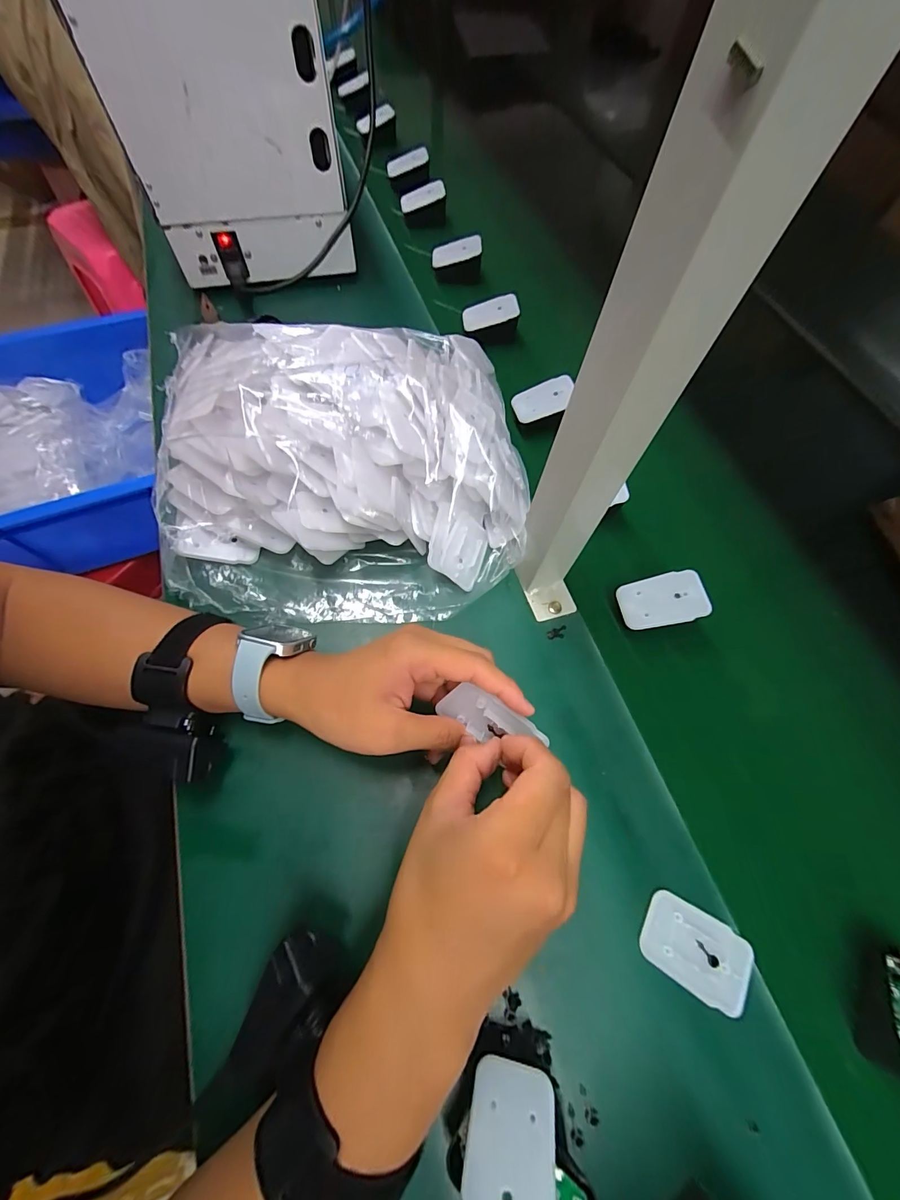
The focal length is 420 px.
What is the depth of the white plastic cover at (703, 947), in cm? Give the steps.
Opposite edges: (643, 922), (749, 986)
Real span ≈ 8.1 cm
Span in pixels = sqrt((749 - 643)^2 + (986 - 922)^2) = 124 px
Depth = focal length * real span / span in pixels = 420 * 8.1 / 124 = 27.4 cm
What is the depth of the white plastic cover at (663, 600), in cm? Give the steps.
Opposite edges: (620, 613), (705, 590)
Real span ≈ 7.6 cm
Span in pixels = sqrt((705 - 620)^2 + (613 - 590)^2) = 88 px
Depth = focal length * real span / span in pixels = 420 * 7.6 / 88 = 36.3 cm
